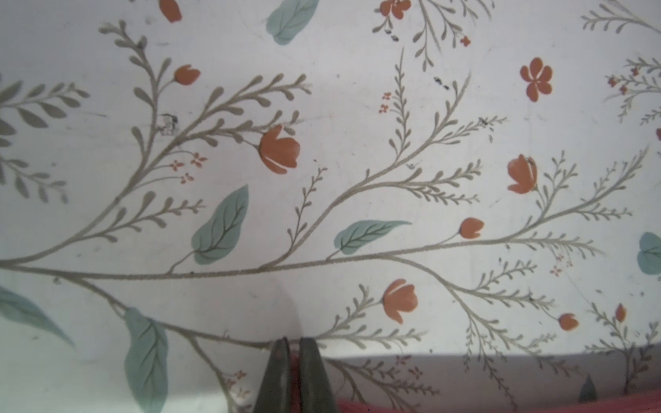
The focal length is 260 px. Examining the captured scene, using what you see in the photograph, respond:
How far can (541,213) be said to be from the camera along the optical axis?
127 mm

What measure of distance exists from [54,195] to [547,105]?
0.20 metres

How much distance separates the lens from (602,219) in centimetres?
13.5

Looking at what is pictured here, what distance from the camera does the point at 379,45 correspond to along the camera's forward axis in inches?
4.32

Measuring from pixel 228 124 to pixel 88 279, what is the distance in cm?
7.3

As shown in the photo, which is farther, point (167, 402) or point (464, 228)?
point (464, 228)

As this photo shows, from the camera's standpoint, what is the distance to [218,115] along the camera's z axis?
9.5cm

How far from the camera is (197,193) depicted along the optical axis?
0.305ft

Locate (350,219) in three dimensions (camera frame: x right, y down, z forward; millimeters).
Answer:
(7, 5, 107)

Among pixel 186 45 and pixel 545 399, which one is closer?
pixel 186 45

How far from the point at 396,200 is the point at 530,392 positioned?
3.89 inches

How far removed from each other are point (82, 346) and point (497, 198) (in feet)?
0.56

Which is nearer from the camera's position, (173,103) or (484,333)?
(173,103)

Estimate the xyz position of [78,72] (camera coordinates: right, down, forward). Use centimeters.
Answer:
(-9.0, -4.5, 8.3)

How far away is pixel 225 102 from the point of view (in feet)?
0.31

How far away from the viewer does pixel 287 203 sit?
0.331 feet

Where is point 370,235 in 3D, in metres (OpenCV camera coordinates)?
(0.015, 0.011, 0.109)

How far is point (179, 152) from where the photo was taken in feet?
0.30

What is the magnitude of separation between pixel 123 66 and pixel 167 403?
11.7 centimetres

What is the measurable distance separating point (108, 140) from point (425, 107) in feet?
0.41

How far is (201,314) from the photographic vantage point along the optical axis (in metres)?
0.09
